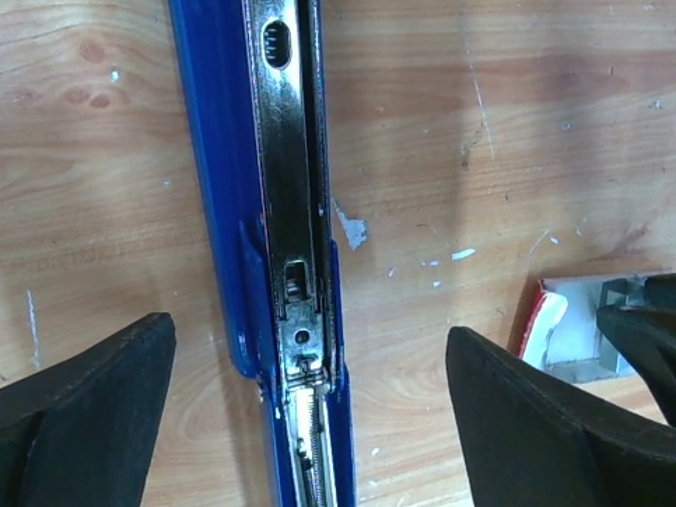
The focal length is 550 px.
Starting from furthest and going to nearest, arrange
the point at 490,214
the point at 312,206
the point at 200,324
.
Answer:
the point at 490,214, the point at 200,324, the point at 312,206

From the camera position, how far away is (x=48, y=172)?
0.430 ft

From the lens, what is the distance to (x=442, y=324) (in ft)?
0.632

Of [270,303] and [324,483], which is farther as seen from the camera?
[324,483]

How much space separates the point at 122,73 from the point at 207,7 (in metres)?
0.030

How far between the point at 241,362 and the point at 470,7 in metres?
0.122

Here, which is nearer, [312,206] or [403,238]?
[312,206]

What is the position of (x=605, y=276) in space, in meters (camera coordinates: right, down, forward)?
(0.102, 0.009, 0.213)

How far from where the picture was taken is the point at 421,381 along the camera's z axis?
198 millimetres

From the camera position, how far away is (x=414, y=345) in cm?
19.1

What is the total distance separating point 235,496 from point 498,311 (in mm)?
113

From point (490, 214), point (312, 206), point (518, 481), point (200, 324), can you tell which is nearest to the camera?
point (518, 481)

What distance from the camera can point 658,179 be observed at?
0.685ft

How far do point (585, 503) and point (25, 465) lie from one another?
0.076m

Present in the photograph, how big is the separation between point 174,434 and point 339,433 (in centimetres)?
5.2

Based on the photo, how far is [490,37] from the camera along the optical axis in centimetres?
16.4

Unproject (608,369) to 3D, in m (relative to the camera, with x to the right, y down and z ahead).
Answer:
(0.109, 0.047, 0.223)

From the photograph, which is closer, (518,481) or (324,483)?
(518,481)

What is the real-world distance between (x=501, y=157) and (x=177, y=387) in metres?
0.125

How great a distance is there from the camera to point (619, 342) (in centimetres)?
19.9

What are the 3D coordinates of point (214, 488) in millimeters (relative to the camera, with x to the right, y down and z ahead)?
(-41, 79, 179)

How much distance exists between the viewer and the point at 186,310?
0.511ft

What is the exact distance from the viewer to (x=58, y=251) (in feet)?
0.451
